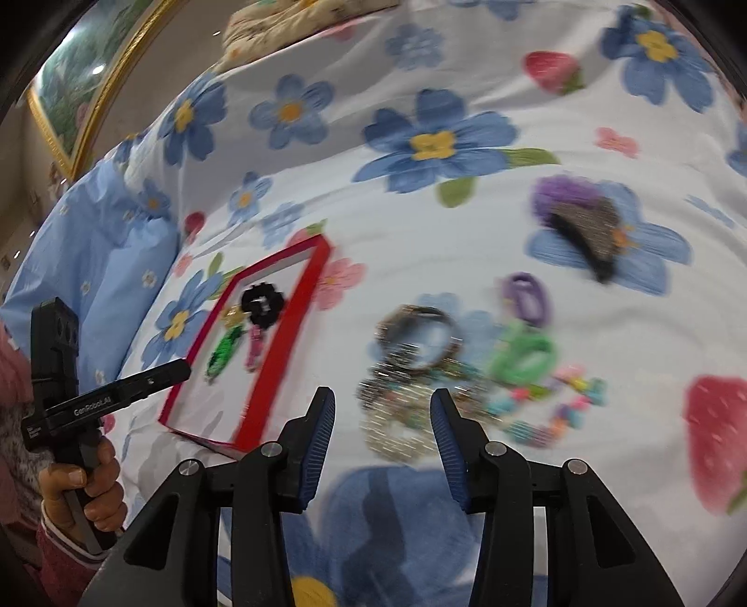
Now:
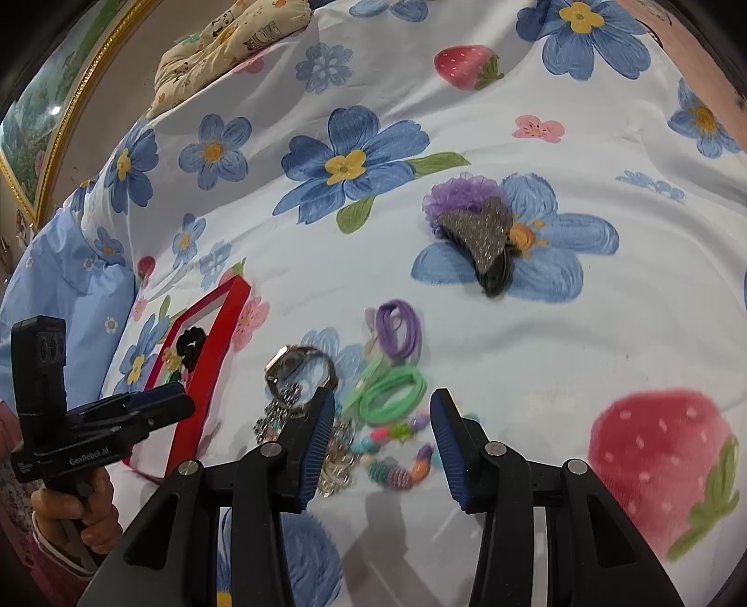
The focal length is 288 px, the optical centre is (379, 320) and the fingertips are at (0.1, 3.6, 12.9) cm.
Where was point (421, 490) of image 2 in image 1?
[560, 446]
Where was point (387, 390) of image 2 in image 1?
[524, 353]
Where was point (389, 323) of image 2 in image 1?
[520, 293]
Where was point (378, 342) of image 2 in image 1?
[510, 310]
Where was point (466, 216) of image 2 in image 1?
[580, 210]
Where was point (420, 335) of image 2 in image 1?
[550, 307]
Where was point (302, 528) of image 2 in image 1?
[436, 493]
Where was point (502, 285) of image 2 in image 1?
[609, 274]
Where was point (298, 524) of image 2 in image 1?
[430, 488]
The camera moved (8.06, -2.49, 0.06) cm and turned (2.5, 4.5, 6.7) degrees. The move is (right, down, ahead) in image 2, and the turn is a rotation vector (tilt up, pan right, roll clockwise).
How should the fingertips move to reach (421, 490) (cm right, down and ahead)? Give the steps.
Same point in image 1: (560, 446)
Lens distortion: too large to triangulate
Depth by eye ≈ 13.4 cm
Right of the camera ≈ 2.3 cm
Down from the camera ≈ 9.1 cm
From the fingertips = (right, down, depth) - fingertips = (2.3, 9.1, 13.4) - (0.1, 3.6, 12.9) = (2.2, 5.5, 0.5) cm
Would closing now pinch that exact spot? no
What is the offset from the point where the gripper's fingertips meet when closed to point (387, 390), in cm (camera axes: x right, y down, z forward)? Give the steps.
Same point in image 1: (524, 353)
Lens distortion: too large to triangulate
Depth by eye ≈ 18.0 cm
Right of the camera = (x - centre x) * depth / focal length = (387 - 379) * 18.0 / 288 = 0.5 cm
Down from the camera = (y - centre y) * depth / focal length = (390 - 320) * 18.0 / 288 = 4.4 cm
From the fingertips = (right, down, depth) - fingertips = (0.5, 4.4, 18.0) - (0.1, 3.6, 12.9) = (0.4, 0.8, 5.1) cm
Would closing now pinch that exact spot? no
